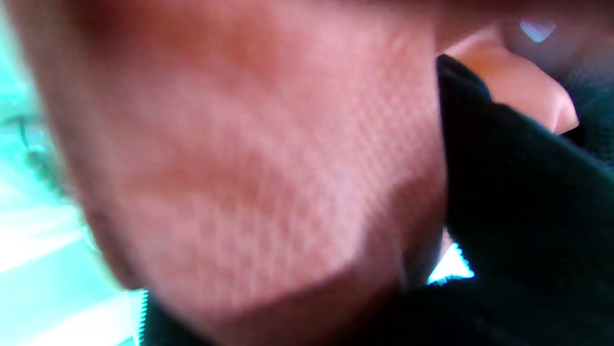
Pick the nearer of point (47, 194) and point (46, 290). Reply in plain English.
Point (47, 194) sits closer.
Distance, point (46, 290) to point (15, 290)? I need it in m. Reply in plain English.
Roughly 0.028 m.
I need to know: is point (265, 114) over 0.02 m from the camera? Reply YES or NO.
YES.
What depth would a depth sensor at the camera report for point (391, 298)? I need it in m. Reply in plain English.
About 0.060 m from the camera.
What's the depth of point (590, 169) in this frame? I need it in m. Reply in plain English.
The depth is 0.052 m.
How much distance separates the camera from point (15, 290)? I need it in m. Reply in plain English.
Somewhere near 0.296 m.
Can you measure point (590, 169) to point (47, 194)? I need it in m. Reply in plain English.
About 0.297 m apart.
